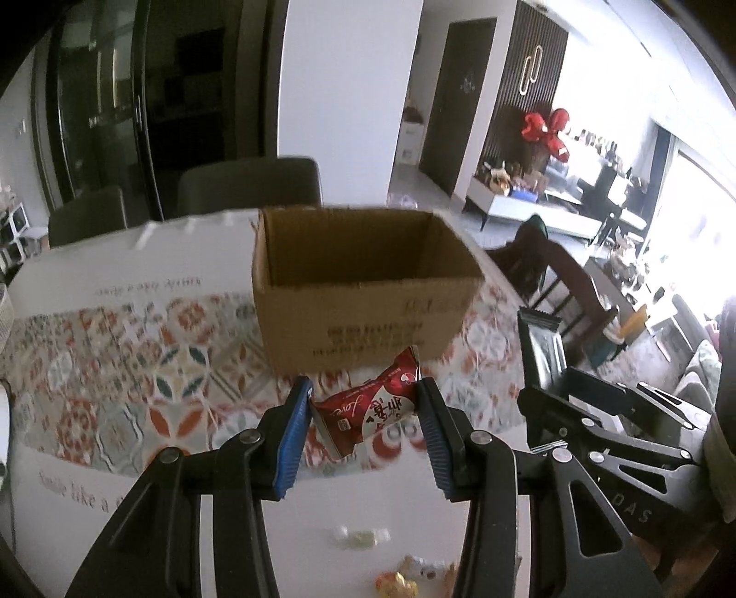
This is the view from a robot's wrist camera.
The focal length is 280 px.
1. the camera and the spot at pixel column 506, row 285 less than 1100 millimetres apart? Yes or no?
Yes
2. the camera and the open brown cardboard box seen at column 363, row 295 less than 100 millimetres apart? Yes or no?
No
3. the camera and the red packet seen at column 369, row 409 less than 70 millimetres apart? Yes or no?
No
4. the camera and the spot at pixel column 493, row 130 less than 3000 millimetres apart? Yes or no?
Yes
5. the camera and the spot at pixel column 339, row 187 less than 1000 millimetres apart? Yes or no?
No
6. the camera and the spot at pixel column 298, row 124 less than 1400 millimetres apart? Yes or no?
Yes
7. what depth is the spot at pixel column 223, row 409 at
It's 287 millimetres away.
